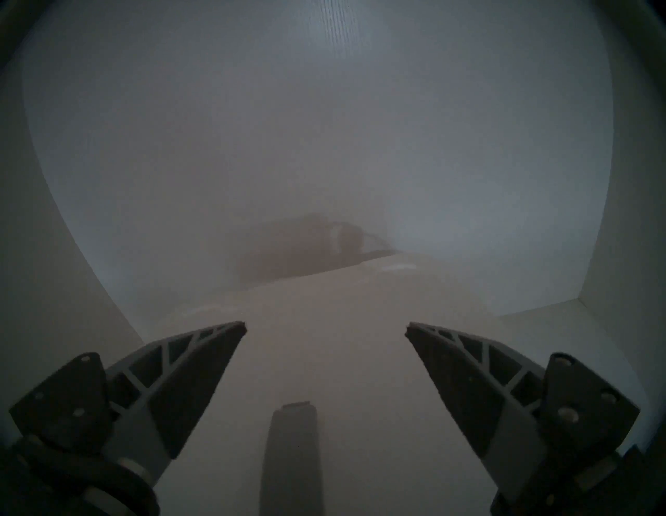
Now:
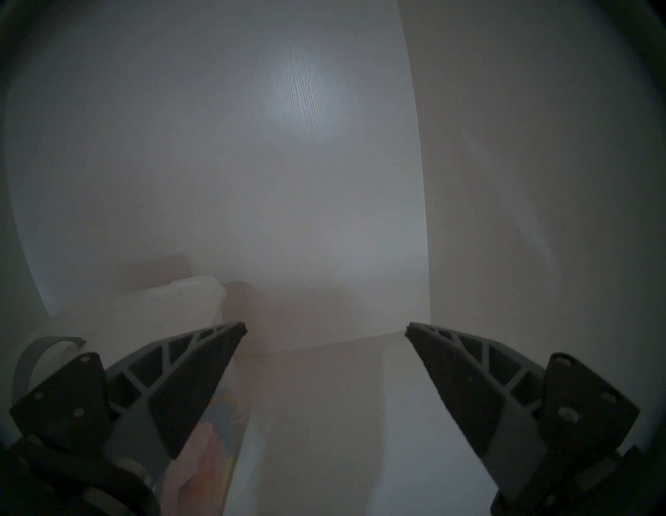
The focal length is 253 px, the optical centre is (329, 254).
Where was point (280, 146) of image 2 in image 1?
[485, 68]
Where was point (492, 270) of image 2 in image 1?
out of view
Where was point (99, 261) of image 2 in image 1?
[192, 226]
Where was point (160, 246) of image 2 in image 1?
[290, 205]
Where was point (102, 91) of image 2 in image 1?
out of view
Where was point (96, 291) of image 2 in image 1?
[185, 265]
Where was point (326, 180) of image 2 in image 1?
[532, 121]
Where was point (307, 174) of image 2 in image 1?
[513, 111]
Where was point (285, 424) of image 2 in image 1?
hidden
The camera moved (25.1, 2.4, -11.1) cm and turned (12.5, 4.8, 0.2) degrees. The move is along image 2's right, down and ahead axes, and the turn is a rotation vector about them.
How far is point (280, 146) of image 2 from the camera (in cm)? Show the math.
Match in image 1: (485, 68)
Lens distortion: too large to triangulate
Depth by eye ≈ 43.1 cm
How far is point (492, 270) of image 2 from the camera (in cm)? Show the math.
Match in image 1: out of view, so can't triangulate
Depth by eye ≈ 29.7 cm
